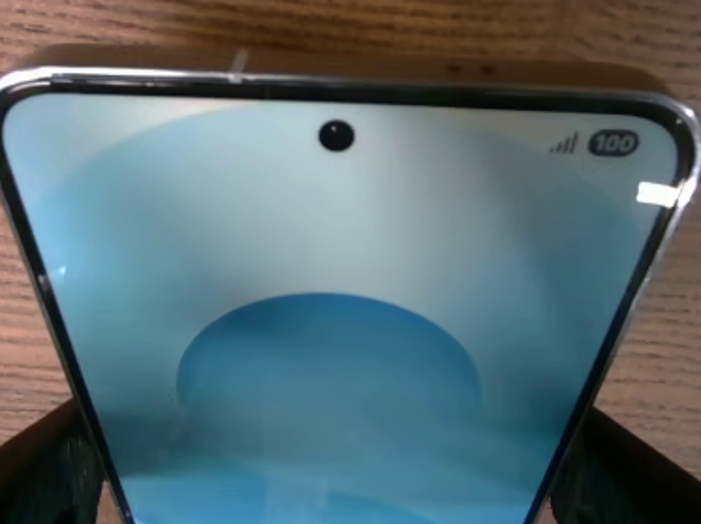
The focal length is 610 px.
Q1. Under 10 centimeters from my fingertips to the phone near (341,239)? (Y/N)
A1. Y

